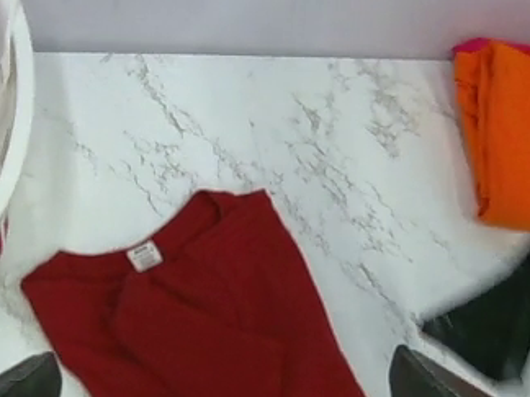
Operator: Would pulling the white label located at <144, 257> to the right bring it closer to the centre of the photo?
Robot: Yes
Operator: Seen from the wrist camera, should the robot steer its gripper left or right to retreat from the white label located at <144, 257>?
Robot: Right
